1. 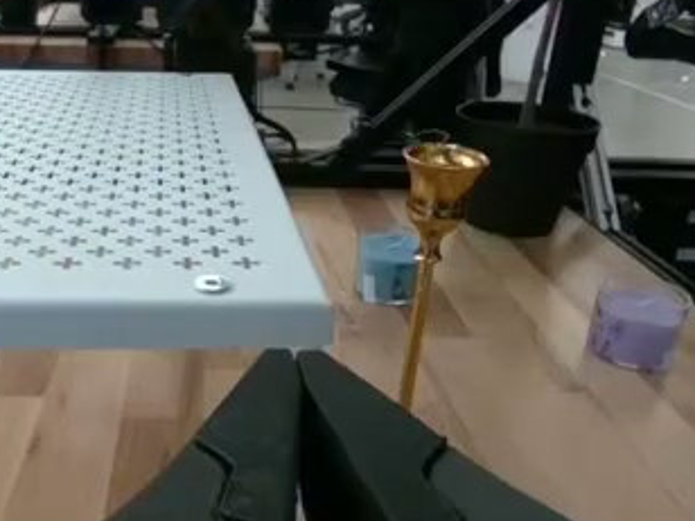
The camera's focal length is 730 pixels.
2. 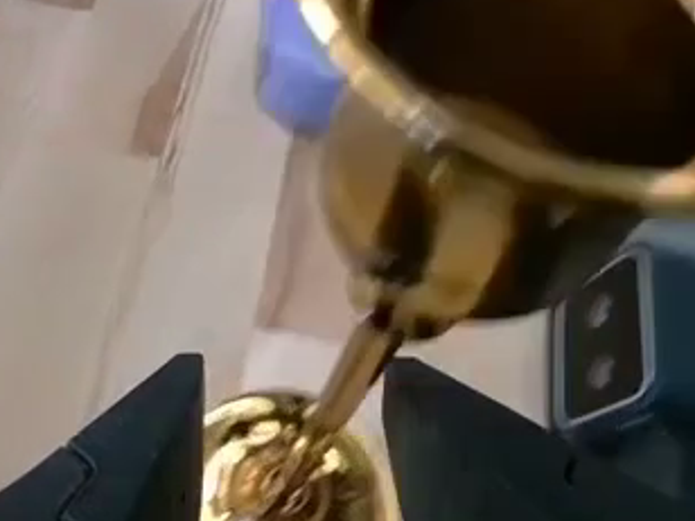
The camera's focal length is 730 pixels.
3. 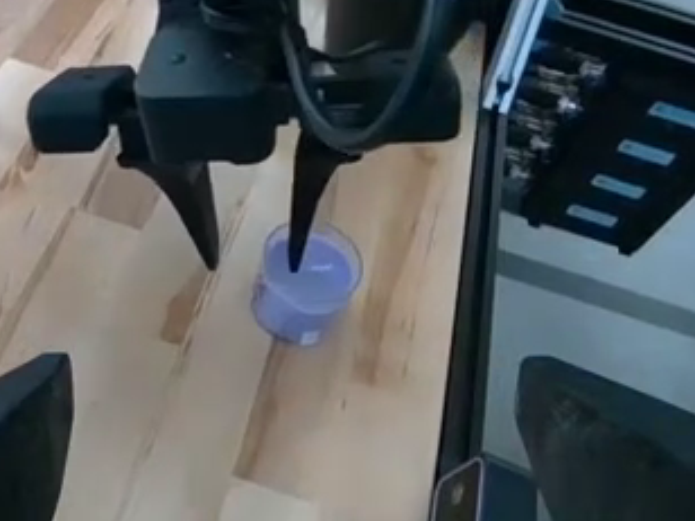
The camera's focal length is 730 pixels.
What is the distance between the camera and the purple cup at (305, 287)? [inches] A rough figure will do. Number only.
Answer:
15
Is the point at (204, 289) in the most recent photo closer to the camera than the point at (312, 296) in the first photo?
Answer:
No
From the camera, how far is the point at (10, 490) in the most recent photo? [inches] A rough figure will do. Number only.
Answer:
3
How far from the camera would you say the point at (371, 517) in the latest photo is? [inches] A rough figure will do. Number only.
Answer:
14
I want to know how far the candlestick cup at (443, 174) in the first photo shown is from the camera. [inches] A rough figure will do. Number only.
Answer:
11
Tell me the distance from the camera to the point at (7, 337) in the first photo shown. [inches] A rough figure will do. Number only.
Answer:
7
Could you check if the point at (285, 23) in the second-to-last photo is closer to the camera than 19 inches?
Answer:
Yes
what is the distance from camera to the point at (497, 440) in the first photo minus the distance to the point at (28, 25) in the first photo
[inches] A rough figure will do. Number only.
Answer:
-60
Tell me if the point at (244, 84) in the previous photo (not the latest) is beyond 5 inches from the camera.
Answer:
Yes
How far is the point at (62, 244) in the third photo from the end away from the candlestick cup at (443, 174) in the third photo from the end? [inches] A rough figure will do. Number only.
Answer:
6
